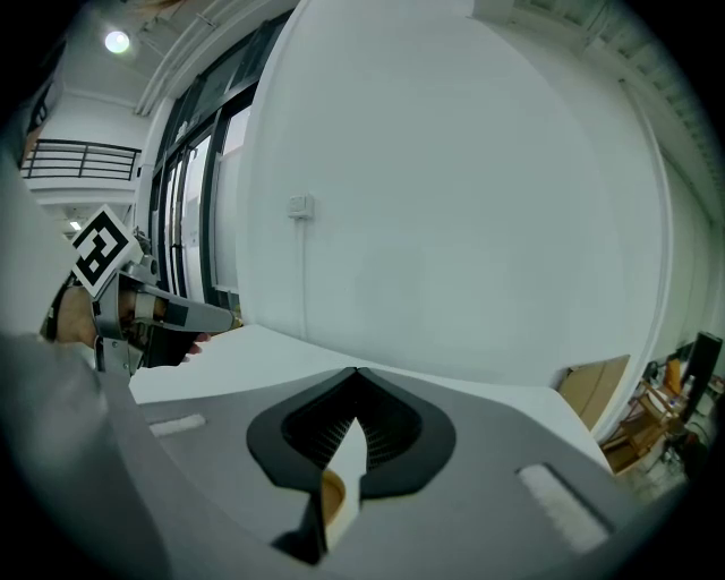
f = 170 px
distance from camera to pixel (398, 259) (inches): 20
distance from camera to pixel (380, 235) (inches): 20
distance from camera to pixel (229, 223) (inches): 44
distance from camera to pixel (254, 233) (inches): 25
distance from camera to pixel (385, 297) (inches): 21
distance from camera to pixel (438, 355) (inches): 20
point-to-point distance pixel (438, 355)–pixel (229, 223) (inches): 63
